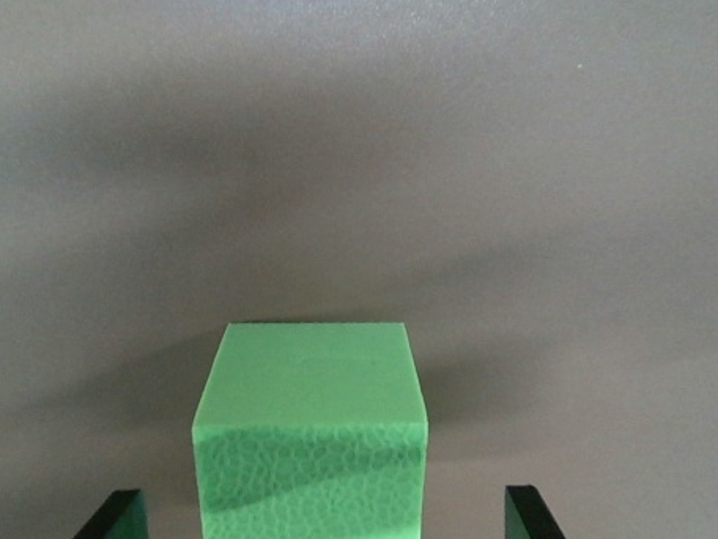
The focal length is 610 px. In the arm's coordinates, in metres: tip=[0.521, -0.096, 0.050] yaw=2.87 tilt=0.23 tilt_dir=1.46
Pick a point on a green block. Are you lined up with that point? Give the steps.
Green block: pixel (312, 460)
Going straight down, the gripper lands at: (327, 495)
Gap right in the image ≈ -0.003 m
Gap up in the image ≈ 0.012 m
Image right, in the arm's axes = (cos(yaw), sin(yaw)) = (cos(2.87), sin(2.87)) = (-0.963, 0.268)
Image up, in the arm's axes = (-sin(yaw), cos(yaw)) = (-0.268, -0.963)
Move = gap right × image right + gap up × image up = -0.003 × (-0.963, 0.268) + 0.012 × (-0.268, -0.963) = (0.000, -0.012) m
New position = tip + move = (0.521, -0.096) + (0.000, -0.012) = (0.521, -0.108) m
Distance to move = √(0.000² + (-0.012)²) = 0.012 m
Lined up (within 0.02 m)? 0.012 < 0.02, so yes
